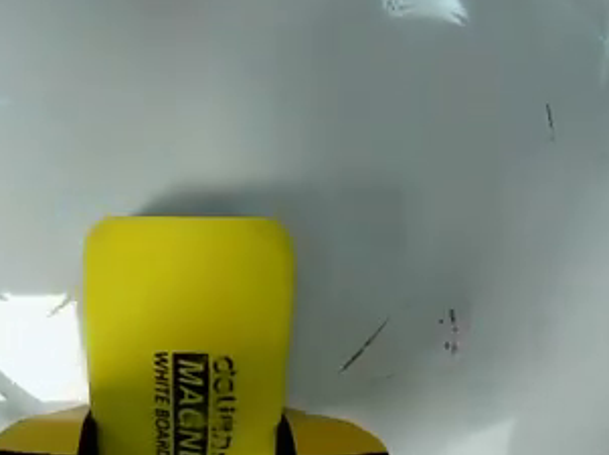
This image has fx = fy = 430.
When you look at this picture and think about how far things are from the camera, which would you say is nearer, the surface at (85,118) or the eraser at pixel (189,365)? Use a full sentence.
Comparing the surface at (85,118) and the eraser at pixel (189,365), the smaller distance from the camera belongs to the eraser at pixel (189,365).

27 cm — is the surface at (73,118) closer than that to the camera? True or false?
True

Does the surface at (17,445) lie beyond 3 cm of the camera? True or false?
True

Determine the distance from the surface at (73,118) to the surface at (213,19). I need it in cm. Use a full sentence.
A string stretched from the surface at (73,118) to the surface at (213,19) would measure 5.7 cm.

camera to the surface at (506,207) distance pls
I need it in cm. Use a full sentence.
Seen from the camera, the surface at (506,207) lies at a depth of 15.3 cm.

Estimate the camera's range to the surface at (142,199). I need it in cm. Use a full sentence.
The estimated depth of the surface at (142,199) from the camera is 12.1 cm.

